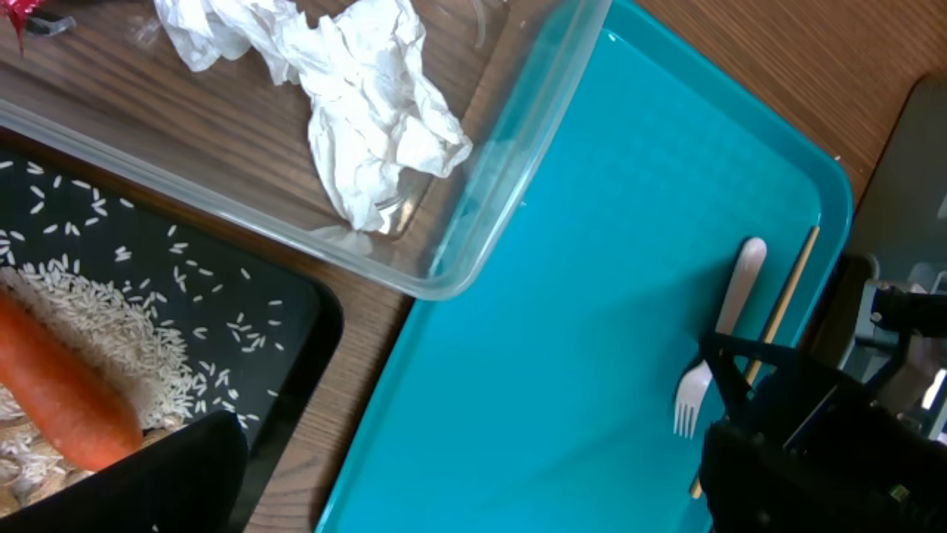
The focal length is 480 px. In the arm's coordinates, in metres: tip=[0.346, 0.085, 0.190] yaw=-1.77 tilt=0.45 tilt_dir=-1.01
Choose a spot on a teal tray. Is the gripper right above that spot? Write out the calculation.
Teal tray: pixel (514, 438)
Spot straight below the gripper: (361, 276)
Gap right in the image ≈ 0.099 m
Gap up in the image ≈ -0.118 m
Image right, in the arm's axes = (cos(yaw), sin(yaw)) = (cos(-1.77), sin(-1.77)) = (-0.198, -0.980)
Image up, in the arm's axes = (-sin(yaw), cos(yaw)) = (0.980, -0.198)
Move = gap right * image right + gap up * image up = 0.099 * (-0.198, -0.980) + (-0.118) * (0.980, -0.198) = (-0.135, -0.074) m
Goal = tip + move = (0.346, 0.085) + (-0.135, -0.074) = (0.211, 0.011) m
Length of the move = sqrt((-0.135)^2 + (-0.074)^2) = 0.154 m
Lined up (within 0.02 m)? 0.154 >= 0.02, so no
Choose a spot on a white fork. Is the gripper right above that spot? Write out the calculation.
White fork: pixel (696, 382)
Spot straight below the gripper: (361, 276)
Gap right in the image ≈ 0.245 m
Gap up in the image ≈ -0.091 m
Image right, in the arm's axes = (cos(yaw), sin(yaw)) = (cos(-1.77), sin(-1.77)) = (-0.198, -0.980)
Image up, in the arm's axes = (-sin(yaw), cos(yaw)) = (0.980, -0.198)
Move = gap right * image right + gap up * image up = 0.245 * (-0.198, -0.980) + (-0.091) * (0.980, -0.198) = (-0.138, -0.222) m
Goal = tip + move = (0.346, 0.085) + (-0.138, -0.222) = (0.208, -0.137) m
Length of the move = sqrt((-0.138)^2 + (-0.222)^2) = 0.261 m
Lined up (within 0.02 m)? 0.261 >= 0.02, so no
